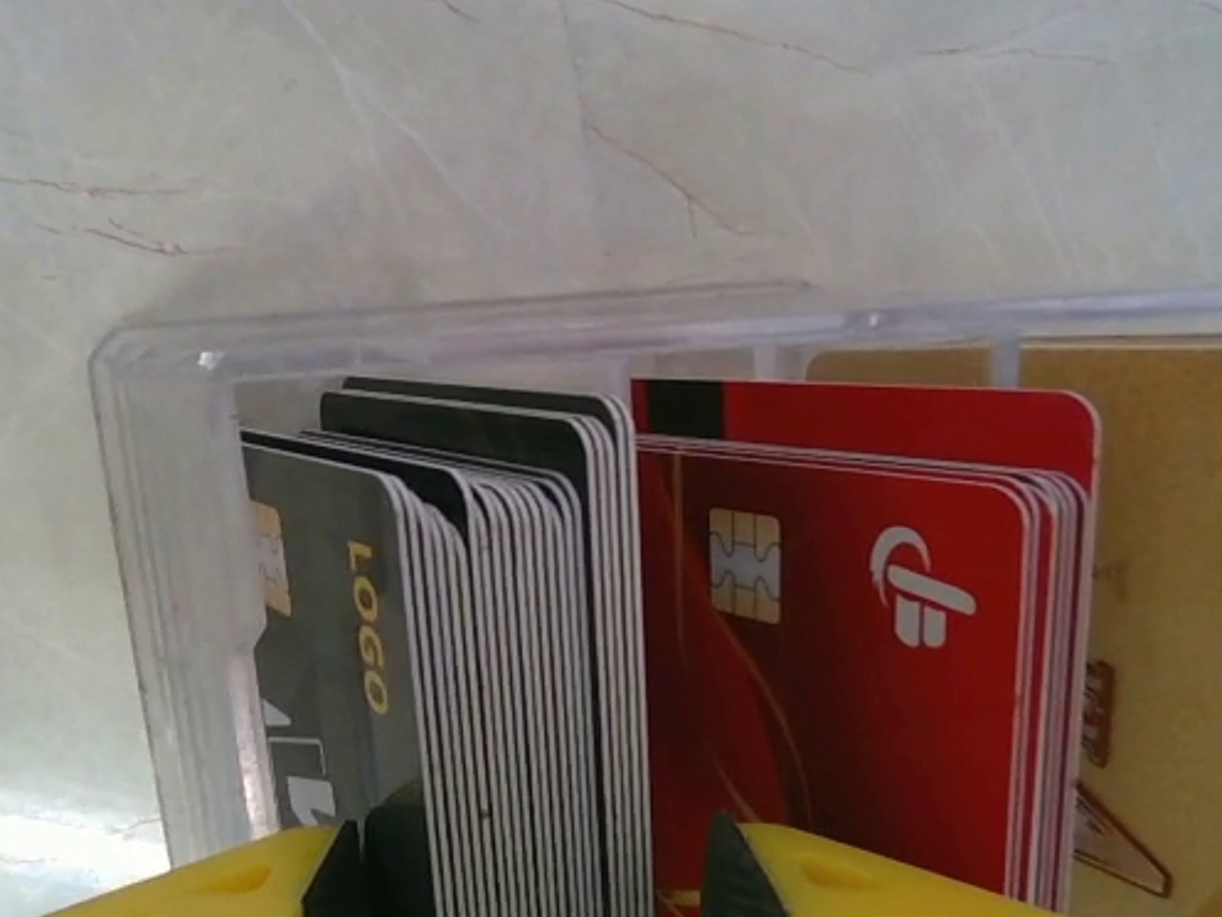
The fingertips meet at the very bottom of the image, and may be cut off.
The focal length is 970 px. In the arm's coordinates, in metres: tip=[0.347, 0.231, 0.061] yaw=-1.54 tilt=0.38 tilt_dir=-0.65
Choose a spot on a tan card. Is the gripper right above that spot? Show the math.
Tan card: pixel (1203, 703)
Going straight down, the gripper lands at: (536, 876)
Offset right in the image ≈ 0.054 m
Offset up in the image ≈ 0.019 m
Image right, in the arm's axes = (cos(yaw), sin(yaw)) = (cos(-1.54), sin(-1.54)) = (0.031, -1.000)
Image up, in the arm's axes = (-sin(yaw), cos(yaw)) = (1.000, 0.031)
Move = offset right × image right + offset up × image up = 0.054 × (0.031, -1.000) + 0.019 × (1.000, 0.031) = (0.021, -0.053) m
Goal = tip + move = (0.347, 0.231) + (0.021, -0.053) = (0.368, 0.178) m
Length of the move = √(0.021² + (-0.053)²) = 0.057 m
Lined up (within 0.02 m)? 0.057 ≥ 0.02, so no
